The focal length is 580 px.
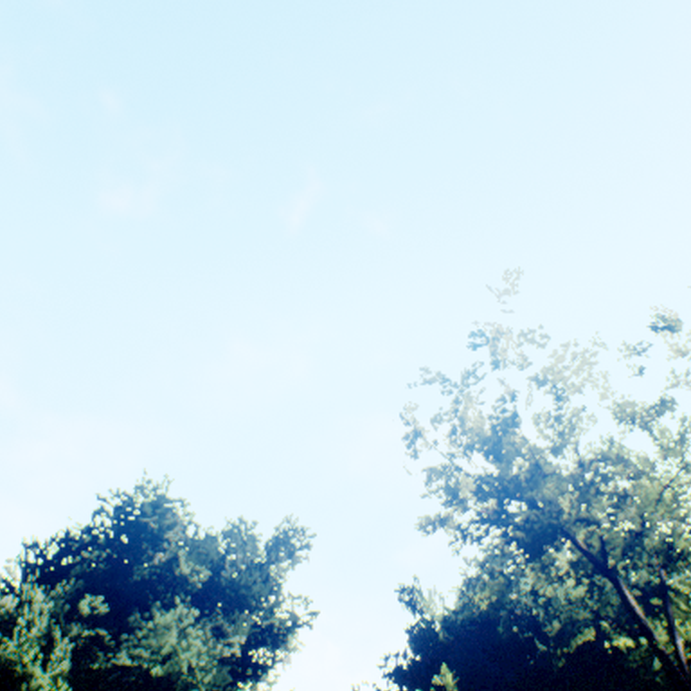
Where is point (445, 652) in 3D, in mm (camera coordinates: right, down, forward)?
(12785, 38336, 71576)

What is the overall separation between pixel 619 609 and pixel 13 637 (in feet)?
202

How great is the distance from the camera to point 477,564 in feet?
252

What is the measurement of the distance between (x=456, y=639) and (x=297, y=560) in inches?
1374

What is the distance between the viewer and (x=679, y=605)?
23500 millimetres

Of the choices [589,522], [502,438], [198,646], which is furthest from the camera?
[198,646]

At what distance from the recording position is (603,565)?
76.5 ft

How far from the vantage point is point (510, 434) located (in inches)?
925

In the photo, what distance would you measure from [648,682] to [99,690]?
49500mm

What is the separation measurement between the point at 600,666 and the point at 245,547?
1563 inches

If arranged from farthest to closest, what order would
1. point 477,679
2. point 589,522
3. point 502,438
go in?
point 477,679 > point 502,438 > point 589,522

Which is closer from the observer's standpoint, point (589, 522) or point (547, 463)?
point (589, 522)

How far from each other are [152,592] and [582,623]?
47970mm

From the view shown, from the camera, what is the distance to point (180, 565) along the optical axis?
45.7m

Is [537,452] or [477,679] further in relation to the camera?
[477,679]

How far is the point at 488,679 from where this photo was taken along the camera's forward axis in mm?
65163

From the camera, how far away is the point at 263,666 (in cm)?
4562

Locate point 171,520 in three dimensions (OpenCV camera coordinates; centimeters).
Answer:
(-1322, 1399, 4678)

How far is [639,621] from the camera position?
72.0 feet

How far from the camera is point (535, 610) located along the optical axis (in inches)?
2750

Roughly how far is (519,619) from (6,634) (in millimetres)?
52771

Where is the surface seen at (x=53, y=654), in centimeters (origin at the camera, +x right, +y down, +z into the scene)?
(-1745, 1894, 3723)
